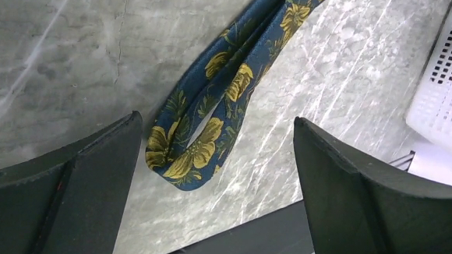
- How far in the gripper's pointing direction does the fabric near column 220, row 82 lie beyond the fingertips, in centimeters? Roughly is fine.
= 5
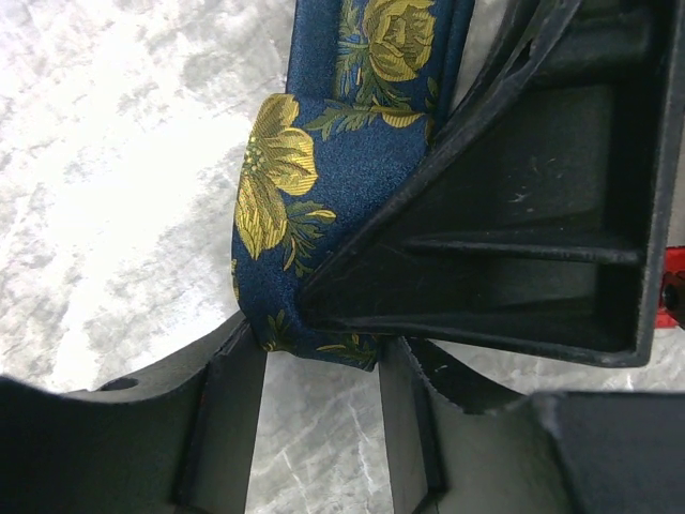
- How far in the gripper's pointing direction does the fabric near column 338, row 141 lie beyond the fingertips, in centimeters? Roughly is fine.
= 1
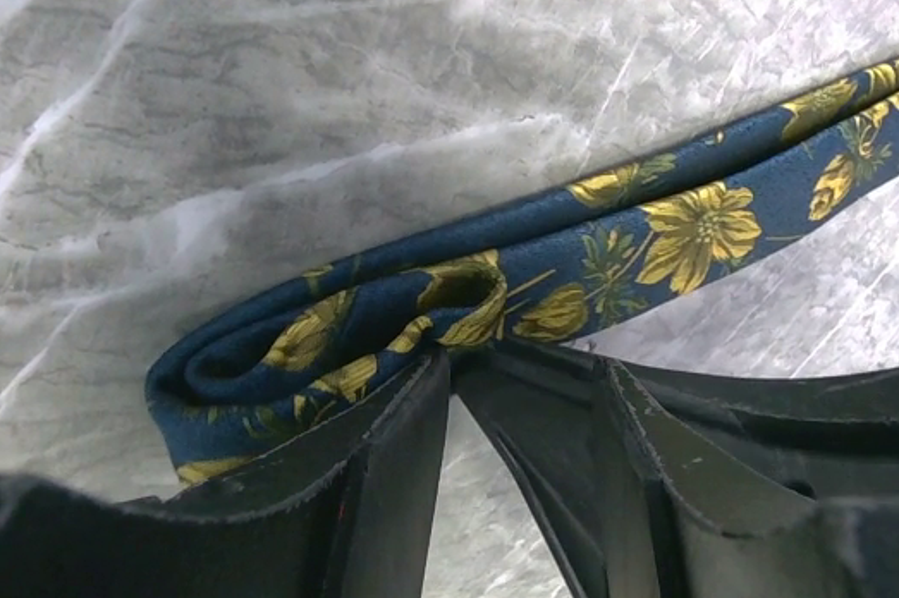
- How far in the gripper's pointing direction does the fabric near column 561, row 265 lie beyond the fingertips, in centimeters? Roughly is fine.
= 3
